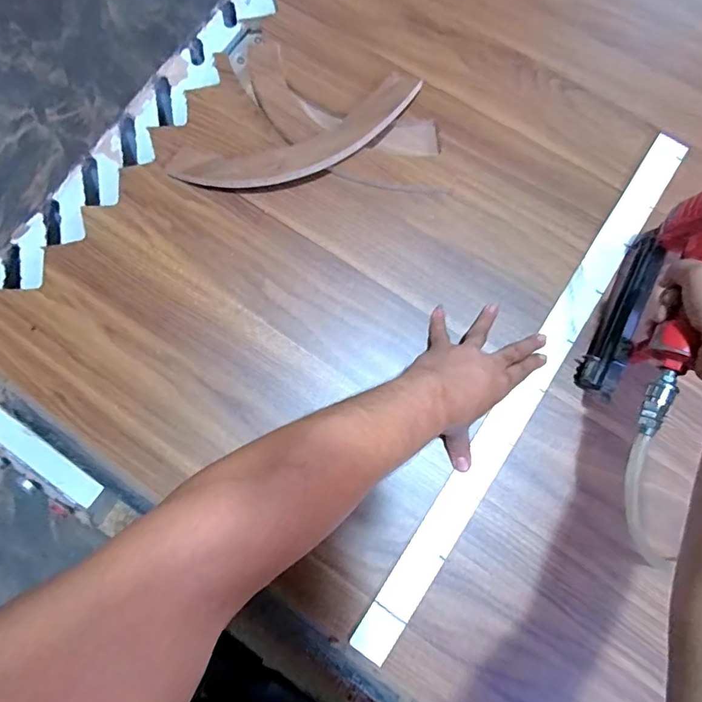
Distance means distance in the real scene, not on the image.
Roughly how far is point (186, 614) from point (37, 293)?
0.528 m

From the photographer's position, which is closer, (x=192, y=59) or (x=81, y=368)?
(x=81, y=368)

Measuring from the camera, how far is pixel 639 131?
59.6 centimetres

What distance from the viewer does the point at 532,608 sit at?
0.500 m

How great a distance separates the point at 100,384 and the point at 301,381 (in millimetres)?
240

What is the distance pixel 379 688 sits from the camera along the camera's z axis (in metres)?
0.507

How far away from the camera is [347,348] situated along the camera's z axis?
55.8 centimetres

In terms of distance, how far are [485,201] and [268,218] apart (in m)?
0.283

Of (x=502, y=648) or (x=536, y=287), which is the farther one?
(x=536, y=287)

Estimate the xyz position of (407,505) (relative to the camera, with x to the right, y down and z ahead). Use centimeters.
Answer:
(6.3, 17.3, 51.9)

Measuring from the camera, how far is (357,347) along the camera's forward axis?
559mm

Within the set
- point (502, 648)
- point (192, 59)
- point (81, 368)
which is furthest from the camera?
point (192, 59)

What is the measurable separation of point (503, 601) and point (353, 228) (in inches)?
18.25

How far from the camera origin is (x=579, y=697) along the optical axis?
477 millimetres

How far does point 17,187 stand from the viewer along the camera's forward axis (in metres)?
1.682

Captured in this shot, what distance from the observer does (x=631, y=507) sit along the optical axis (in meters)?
0.426

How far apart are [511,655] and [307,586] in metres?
0.229

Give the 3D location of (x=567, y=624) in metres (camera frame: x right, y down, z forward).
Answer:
(0.232, 0.292, 0.496)

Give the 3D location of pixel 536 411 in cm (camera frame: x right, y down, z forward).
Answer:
(21.7, 7.0, 54.0)

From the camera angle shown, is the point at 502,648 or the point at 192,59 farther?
the point at 192,59

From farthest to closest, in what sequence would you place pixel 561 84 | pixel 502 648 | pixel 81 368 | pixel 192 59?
pixel 192 59, pixel 561 84, pixel 81 368, pixel 502 648

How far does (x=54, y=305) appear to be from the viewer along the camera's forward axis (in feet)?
1.884

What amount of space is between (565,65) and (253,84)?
0.431m
